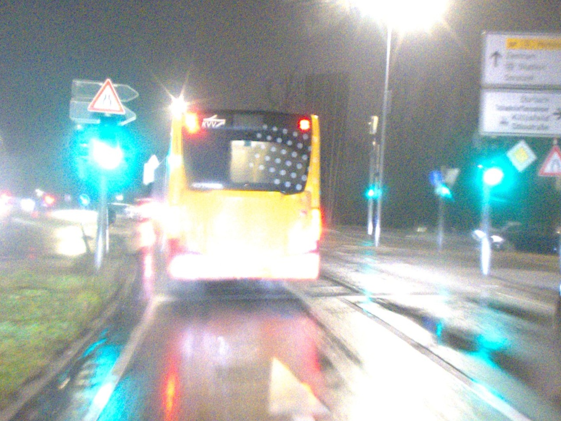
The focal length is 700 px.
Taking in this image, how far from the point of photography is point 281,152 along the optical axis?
11188 millimetres

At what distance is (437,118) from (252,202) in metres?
8.48

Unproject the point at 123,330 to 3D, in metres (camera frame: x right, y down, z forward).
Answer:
(-2.01, 1.47, 8.94)

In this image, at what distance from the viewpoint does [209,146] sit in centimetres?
1094

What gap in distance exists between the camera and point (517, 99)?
1760 cm

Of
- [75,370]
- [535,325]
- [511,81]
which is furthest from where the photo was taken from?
[511,81]

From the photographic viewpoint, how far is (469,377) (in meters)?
6.50

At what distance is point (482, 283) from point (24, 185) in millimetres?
10768

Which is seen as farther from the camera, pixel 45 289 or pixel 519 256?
pixel 519 256

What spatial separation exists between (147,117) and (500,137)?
8692 millimetres

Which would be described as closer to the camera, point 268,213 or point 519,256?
point 268,213

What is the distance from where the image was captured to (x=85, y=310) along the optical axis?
9.32 metres

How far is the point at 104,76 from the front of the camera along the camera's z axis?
15.9 meters

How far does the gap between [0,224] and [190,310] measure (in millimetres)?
4883

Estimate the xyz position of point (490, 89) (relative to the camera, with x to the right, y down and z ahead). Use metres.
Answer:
(5.25, -2.88, 17.64)

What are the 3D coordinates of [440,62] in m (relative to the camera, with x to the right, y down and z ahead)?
(4.08, -3.60, 17.98)

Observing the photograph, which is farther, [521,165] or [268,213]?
[521,165]

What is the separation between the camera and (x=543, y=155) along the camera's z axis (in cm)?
1745

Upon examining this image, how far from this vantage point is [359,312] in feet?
33.9

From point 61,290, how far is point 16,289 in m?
0.78

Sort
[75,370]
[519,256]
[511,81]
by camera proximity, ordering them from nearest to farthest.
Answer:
[75,370]
[511,81]
[519,256]

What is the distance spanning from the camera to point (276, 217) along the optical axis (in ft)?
36.5

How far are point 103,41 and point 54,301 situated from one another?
7.58 m
